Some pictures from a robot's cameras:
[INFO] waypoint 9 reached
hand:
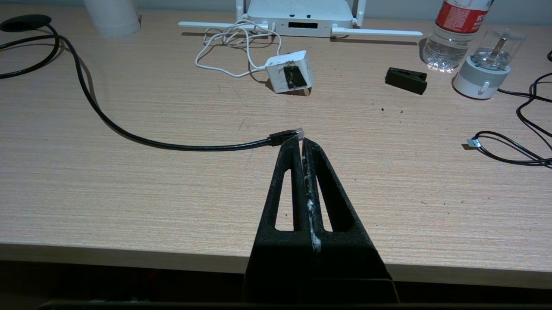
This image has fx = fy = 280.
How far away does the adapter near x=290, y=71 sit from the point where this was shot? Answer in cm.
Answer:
Roughly 39.3 centimeters
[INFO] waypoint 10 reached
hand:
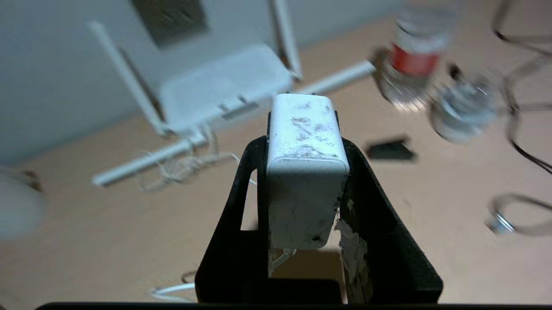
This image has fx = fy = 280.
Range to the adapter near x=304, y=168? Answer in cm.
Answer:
Roughly 9.5 centimeters
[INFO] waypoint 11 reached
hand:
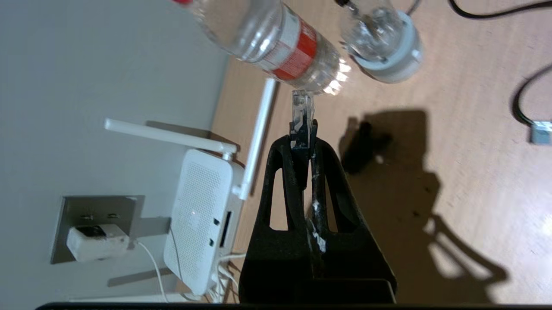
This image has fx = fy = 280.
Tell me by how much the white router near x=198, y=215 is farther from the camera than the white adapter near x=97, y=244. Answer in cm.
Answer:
Roughly 9.1 centimeters
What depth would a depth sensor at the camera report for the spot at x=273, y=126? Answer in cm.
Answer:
Roughly 40.7 centimeters
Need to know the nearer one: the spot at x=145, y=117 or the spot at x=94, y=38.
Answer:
The spot at x=94, y=38
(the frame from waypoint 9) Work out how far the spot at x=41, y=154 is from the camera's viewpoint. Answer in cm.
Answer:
Roughly 32.7 centimeters
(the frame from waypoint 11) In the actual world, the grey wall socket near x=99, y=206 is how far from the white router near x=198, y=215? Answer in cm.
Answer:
Roughly 13.5 centimeters
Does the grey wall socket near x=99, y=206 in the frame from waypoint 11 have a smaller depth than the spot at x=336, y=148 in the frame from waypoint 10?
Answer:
No
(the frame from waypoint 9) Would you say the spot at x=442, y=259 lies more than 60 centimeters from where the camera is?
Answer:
No
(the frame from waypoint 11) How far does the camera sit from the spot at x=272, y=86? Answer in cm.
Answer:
Roughly 40.2 centimeters
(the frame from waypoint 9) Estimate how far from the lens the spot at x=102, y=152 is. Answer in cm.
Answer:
Roughly 32.9 centimeters
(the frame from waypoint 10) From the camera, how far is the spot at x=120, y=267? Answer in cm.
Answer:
Roughly 35.6 centimeters
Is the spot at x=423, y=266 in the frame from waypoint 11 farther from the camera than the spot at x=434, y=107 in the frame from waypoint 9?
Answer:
No
